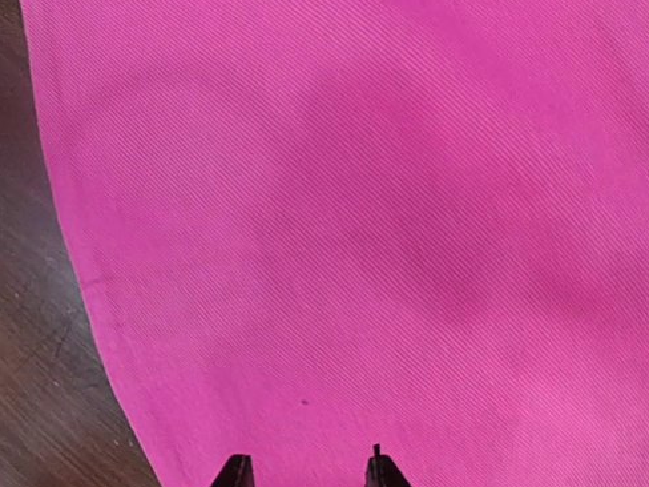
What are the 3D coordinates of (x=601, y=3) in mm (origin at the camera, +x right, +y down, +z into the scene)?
(92, -77, 114)

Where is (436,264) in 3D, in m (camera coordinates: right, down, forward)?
(0.036, 0.007, 0.142)

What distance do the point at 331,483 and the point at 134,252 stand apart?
11.9 cm

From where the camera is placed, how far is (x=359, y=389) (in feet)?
0.497

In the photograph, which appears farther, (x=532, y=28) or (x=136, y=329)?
(x=136, y=329)

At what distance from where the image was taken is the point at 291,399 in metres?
0.157

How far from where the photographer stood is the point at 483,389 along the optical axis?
14.5 centimetres

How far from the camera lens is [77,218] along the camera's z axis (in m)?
0.165

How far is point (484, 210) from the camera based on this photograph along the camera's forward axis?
13.6 cm

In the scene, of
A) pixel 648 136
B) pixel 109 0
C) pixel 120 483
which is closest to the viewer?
pixel 648 136

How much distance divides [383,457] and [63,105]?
172 mm

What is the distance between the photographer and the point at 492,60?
0.414 ft

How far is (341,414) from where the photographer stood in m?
0.155

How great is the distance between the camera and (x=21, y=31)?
0.160 metres

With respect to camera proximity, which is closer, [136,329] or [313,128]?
[313,128]

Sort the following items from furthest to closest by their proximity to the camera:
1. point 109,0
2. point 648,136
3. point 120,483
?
point 120,483 → point 109,0 → point 648,136

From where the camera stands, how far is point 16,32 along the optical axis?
161mm

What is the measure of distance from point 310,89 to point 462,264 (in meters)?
0.074

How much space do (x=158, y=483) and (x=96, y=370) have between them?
64 mm

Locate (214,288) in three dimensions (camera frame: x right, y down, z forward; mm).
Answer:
(-39, 16, 157)

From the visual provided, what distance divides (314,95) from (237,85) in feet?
0.087

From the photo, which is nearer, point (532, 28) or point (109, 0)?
point (532, 28)
